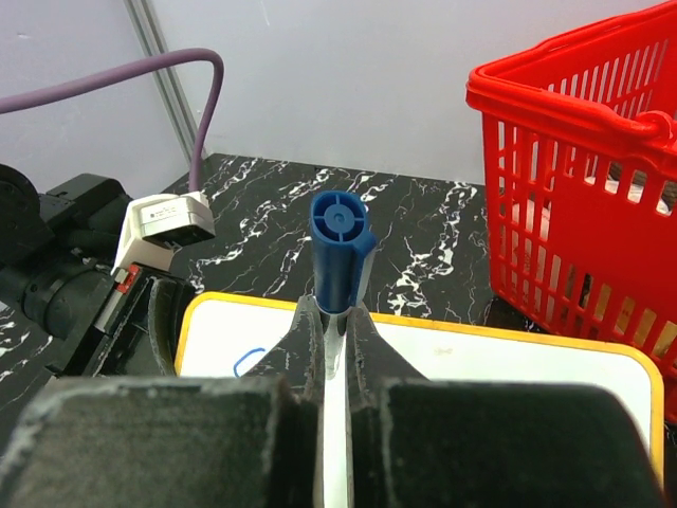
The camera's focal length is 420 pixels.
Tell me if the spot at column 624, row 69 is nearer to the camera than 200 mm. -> Nope
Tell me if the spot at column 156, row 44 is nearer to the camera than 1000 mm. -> Yep
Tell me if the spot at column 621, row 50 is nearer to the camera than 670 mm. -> Yep
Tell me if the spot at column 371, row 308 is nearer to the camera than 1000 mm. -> Yep
